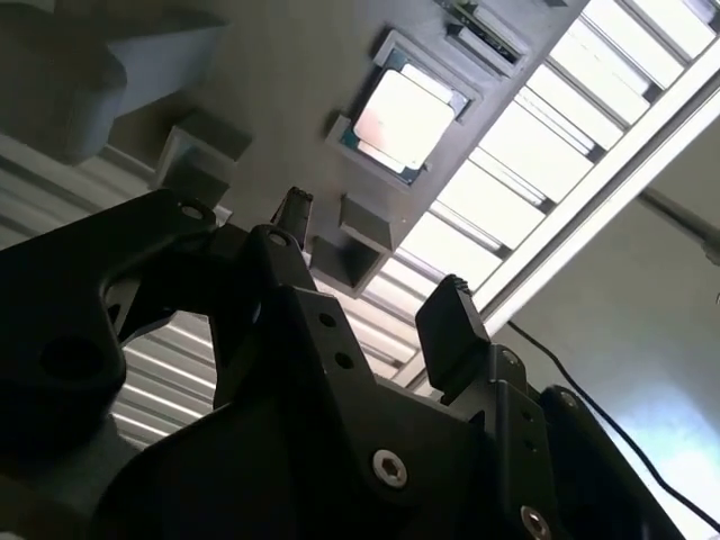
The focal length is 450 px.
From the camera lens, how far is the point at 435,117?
8.97 inches

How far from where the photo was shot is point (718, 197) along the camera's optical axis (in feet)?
3.811

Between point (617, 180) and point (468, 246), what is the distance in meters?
0.097

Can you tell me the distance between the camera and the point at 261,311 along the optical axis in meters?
0.090

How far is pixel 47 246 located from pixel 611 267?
144.3cm

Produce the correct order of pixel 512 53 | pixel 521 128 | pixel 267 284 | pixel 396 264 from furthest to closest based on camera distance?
1. pixel 396 264
2. pixel 521 128
3. pixel 512 53
4. pixel 267 284

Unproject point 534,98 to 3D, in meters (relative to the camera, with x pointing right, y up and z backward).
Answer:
(0.097, 0.094, -0.244)

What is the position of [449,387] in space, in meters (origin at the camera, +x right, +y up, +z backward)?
(0.024, -0.032, -0.120)

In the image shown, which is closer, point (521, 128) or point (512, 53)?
point (512, 53)

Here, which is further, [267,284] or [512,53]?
[512,53]

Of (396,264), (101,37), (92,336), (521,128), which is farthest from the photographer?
(396,264)

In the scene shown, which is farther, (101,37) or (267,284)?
(101,37)

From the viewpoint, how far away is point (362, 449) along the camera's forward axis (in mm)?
63

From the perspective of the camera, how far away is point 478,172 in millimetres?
266

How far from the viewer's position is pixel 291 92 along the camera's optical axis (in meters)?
0.235

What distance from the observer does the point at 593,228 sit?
0.283 meters

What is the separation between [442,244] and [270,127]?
12.9 centimetres

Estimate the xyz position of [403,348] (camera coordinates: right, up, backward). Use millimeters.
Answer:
(33, -60, -337)

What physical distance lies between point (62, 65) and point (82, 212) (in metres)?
0.205

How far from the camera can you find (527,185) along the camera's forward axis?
0.271 meters

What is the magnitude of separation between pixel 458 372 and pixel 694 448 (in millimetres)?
2181

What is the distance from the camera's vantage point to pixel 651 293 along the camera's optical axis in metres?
1.330

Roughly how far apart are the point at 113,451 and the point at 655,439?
2.121 m
